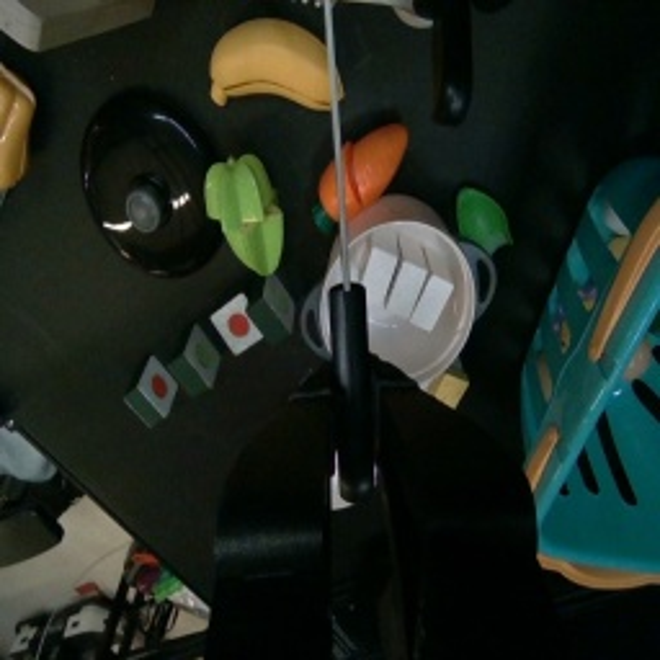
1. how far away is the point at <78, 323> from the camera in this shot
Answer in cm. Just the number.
40.8
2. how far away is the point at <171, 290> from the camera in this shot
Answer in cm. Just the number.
38.7
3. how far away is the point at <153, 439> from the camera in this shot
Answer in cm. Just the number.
48.1
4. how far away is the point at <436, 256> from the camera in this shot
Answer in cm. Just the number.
34.1
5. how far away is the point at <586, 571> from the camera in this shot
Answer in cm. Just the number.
35.3
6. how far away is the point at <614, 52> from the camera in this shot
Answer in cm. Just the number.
28.5
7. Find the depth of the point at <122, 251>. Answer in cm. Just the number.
35.5
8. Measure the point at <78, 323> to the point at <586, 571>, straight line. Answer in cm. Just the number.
51.2
